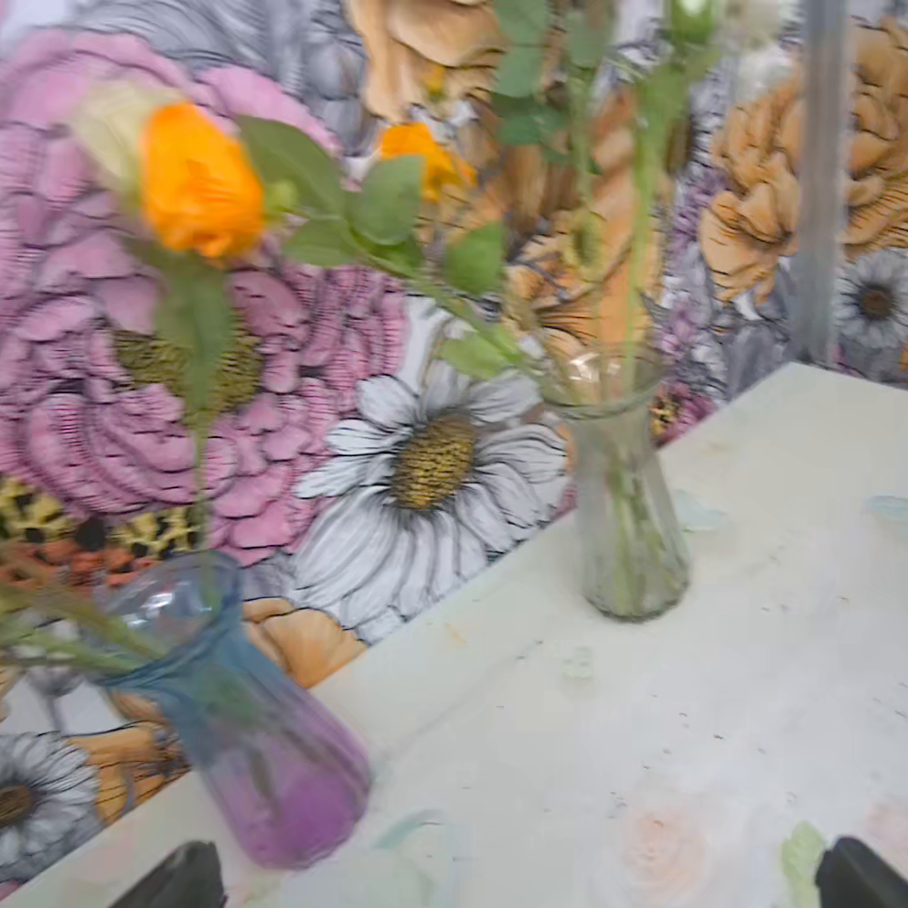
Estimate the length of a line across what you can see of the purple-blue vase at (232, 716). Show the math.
Physical span ≈ 22.6 cm
Opposite edges: (141, 582), (327, 854)
Span in the image = √((327 − 141)² + (854 − 582)²) = 330 px
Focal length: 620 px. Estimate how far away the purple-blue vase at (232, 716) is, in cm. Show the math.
Distance from the camera = focal length × physical span / span in the image = 620 × 22.6 / 330 = 42.5 cm
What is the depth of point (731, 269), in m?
0.748
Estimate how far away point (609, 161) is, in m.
0.603
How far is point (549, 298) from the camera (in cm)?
62.1
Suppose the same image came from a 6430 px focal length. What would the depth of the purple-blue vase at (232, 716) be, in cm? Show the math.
Distance from the camera = focal length × physical span / span in the image = 6430 × 22.6 / 330 = 440.4 cm
